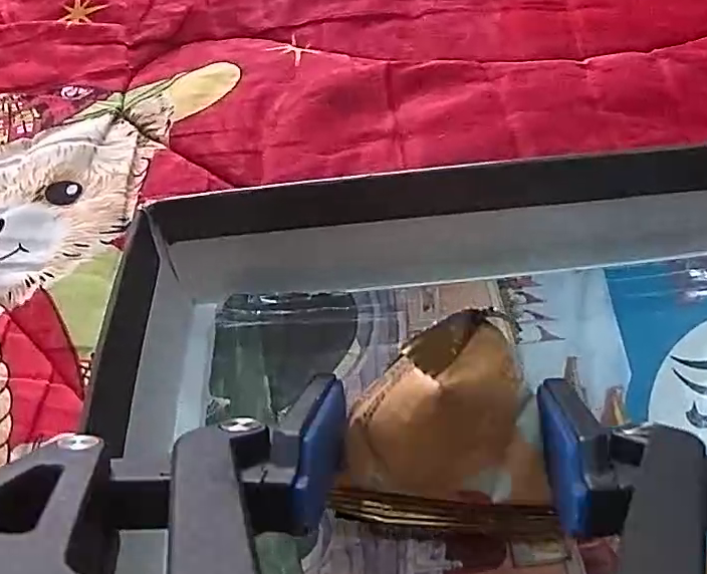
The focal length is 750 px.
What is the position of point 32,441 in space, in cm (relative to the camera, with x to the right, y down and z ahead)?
(-8.9, 4.4, 19.1)

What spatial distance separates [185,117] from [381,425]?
0.186 metres

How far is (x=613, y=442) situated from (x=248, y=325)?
114 mm

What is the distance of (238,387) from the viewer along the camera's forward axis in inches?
7.35

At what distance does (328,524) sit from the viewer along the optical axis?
0.161m

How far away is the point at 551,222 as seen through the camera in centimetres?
19.2

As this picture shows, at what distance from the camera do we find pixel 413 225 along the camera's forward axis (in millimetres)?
193

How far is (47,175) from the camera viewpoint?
262 mm

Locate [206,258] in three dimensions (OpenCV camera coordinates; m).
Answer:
(-0.039, -0.007, 0.197)

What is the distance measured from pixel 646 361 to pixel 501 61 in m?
0.149

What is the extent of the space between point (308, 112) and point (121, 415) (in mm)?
145

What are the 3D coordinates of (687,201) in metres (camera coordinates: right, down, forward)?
(0.090, -0.022, 0.188)

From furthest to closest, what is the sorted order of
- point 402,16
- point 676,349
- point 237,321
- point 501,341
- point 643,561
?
point 402,16 > point 237,321 > point 676,349 > point 501,341 > point 643,561

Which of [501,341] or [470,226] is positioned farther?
[470,226]

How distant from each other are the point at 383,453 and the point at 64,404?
0.109 m

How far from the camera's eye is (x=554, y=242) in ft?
0.638

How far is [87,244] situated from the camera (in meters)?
0.239

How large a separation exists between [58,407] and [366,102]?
15.3cm

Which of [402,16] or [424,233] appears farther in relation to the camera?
[402,16]

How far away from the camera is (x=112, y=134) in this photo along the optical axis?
0.279 meters

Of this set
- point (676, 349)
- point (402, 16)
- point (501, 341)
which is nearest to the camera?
point (501, 341)

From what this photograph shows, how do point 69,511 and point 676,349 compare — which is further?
point 676,349

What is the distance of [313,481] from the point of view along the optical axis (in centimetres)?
11.4
